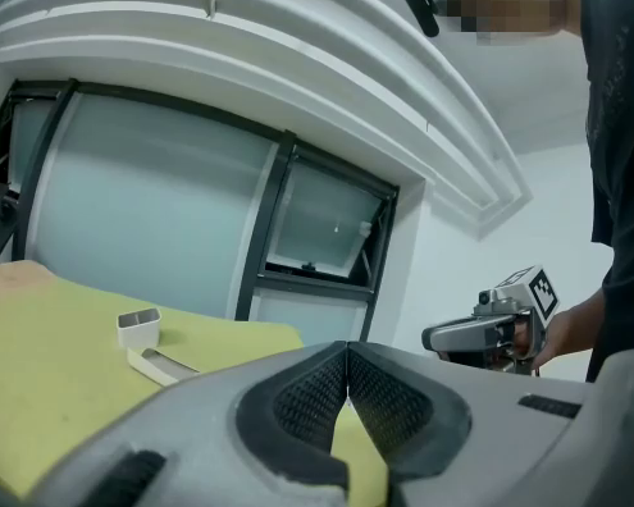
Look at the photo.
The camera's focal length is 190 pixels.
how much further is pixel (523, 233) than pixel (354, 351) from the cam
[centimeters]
101.0

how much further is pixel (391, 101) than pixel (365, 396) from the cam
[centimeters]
77.7

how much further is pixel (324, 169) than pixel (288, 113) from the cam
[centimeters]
34.8

